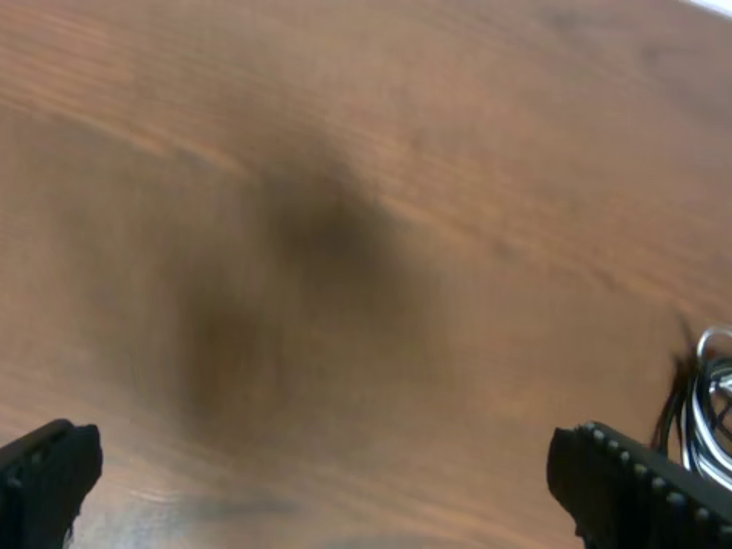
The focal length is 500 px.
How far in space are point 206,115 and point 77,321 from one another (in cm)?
15.4

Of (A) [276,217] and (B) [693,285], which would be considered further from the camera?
(B) [693,285]

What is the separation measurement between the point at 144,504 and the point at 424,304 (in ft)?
0.636

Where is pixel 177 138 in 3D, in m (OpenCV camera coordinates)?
(-0.121, -0.088, 0.309)

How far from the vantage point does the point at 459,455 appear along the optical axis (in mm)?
294

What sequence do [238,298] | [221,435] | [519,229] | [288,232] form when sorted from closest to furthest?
[221,435] < [238,298] < [288,232] < [519,229]

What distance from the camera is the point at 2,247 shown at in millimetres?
258

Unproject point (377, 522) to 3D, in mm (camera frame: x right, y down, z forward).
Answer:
(6, 134, 268)

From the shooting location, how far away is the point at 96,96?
11.92 inches

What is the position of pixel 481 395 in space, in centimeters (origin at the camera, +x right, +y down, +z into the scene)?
(7.0, 7.4, 31.0)

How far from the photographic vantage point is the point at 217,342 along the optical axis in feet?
0.900

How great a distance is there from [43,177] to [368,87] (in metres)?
0.225

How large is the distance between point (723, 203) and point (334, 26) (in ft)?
1.139

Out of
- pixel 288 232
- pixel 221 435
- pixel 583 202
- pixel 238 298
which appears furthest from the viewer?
pixel 583 202

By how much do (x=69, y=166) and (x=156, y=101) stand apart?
0.070 m

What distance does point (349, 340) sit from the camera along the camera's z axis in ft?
0.975

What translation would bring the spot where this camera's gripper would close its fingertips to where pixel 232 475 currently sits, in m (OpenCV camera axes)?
(-0.062, 0.072, 0.160)

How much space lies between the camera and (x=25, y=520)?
75mm

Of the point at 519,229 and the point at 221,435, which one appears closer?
the point at 221,435

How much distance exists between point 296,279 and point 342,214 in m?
0.056

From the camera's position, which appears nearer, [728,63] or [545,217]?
[545,217]

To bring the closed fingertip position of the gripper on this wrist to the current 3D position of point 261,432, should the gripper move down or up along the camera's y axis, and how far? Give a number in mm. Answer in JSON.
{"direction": "down", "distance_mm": 52}

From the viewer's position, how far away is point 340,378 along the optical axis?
288 millimetres

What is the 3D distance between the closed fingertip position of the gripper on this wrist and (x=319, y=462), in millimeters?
189

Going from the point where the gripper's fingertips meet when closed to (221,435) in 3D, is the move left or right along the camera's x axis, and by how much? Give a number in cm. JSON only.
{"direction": "left", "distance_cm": 6.9}

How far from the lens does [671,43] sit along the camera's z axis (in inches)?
18.88

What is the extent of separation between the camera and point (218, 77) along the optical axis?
1.092 ft
